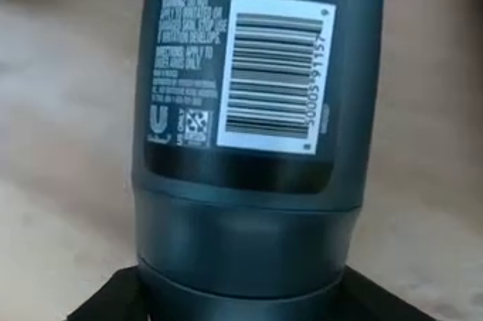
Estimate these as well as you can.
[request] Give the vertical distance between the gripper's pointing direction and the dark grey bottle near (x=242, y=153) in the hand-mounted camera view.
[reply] 37 millimetres up
